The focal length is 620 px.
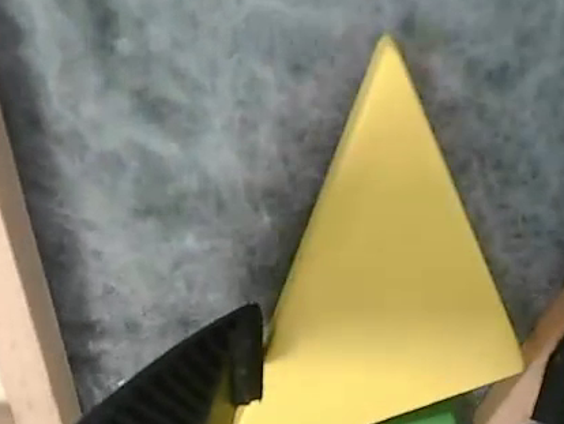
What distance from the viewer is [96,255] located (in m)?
0.119

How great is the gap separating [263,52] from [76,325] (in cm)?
6.8

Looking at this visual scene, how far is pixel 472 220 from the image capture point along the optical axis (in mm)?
112

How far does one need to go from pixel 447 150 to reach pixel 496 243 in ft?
0.070

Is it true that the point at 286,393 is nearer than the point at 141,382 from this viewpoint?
No

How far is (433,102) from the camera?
103mm

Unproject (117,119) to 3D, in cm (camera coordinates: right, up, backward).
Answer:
(-2.8, 1.6, -10.6)

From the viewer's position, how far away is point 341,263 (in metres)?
0.106

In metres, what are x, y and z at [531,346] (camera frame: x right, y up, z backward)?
(0.048, -0.026, -0.119)

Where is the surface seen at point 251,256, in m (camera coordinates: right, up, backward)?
(-0.006, -0.009, -0.117)

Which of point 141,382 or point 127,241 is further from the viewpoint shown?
point 127,241

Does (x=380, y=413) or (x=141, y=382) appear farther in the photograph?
(x=380, y=413)

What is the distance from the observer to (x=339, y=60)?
0.100m

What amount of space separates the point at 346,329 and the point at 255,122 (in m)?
0.040

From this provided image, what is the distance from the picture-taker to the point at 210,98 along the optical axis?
0.340 ft

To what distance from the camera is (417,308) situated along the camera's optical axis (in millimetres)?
109

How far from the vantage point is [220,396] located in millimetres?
100

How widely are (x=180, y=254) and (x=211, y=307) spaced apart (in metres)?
0.013

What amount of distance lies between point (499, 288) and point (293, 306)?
1.60 inches

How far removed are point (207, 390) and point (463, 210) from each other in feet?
0.166

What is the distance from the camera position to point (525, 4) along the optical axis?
9.5cm
